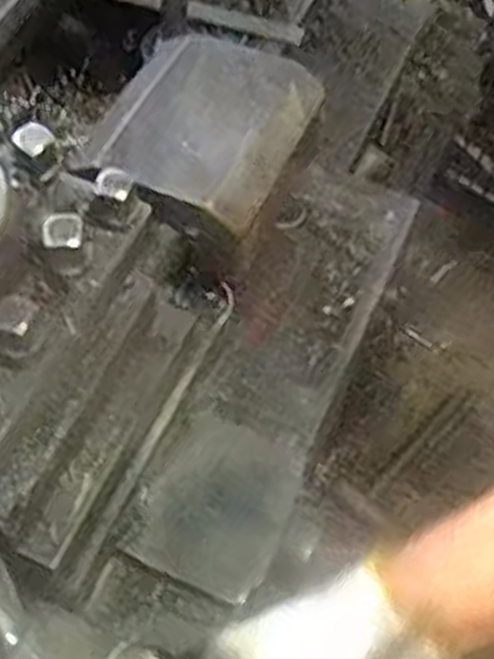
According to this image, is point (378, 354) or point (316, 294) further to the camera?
point (378, 354)

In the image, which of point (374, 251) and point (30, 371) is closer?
point (30, 371)

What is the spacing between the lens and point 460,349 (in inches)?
64.56

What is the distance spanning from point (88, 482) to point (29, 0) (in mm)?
521

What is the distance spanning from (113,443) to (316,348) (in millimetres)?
163

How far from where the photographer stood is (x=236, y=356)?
59.5 centimetres

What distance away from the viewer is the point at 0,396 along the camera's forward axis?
0.39m

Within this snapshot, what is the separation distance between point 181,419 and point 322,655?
7.32 inches

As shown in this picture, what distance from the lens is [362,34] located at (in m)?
0.91

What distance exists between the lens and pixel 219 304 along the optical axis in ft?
2.00

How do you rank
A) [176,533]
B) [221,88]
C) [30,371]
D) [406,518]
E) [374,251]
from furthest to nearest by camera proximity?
[406,518] > [374,251] > [221,88] > [176,533] > [30,371]

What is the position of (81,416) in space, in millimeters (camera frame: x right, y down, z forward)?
(-85, 44, 480)

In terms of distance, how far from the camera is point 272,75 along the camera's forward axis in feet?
1.95

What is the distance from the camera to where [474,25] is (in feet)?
4.37

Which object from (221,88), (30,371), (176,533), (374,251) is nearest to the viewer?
(30,371)

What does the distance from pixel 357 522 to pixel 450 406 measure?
0.904ft

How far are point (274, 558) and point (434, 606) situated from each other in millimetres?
131

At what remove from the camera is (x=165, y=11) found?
0.75 meters

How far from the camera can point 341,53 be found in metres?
0.89

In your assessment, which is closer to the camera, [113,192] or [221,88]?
[113,192]

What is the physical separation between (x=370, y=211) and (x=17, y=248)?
34.1cm

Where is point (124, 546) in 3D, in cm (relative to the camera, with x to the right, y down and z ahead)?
(-6.7, 11.8, 51.2)

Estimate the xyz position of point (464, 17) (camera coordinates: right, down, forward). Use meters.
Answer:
(0.298, -0.430, 1.322)
